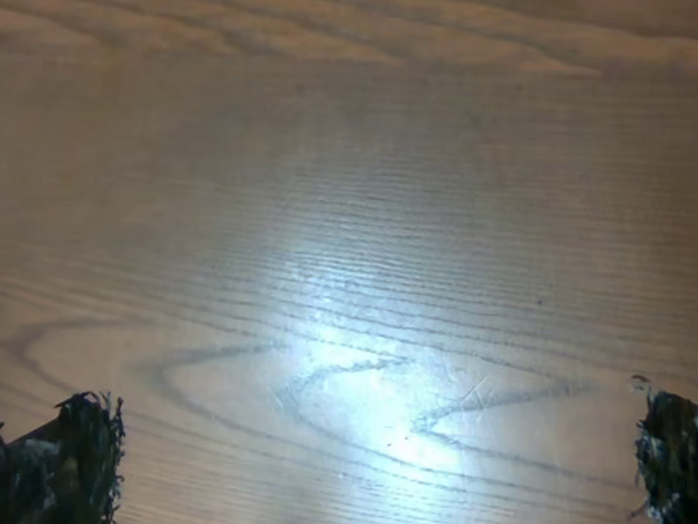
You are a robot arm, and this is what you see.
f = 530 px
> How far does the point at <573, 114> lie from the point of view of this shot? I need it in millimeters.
Roughly 279 mm.
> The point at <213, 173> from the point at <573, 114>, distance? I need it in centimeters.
Roughly 21 cm.
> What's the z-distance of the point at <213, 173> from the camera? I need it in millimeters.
Roughly 330 mm.
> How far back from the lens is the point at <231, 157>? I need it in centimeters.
Roughly 32 cm.
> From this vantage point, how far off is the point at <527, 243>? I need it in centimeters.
Roughly 30 cm.
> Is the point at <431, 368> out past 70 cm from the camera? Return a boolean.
False
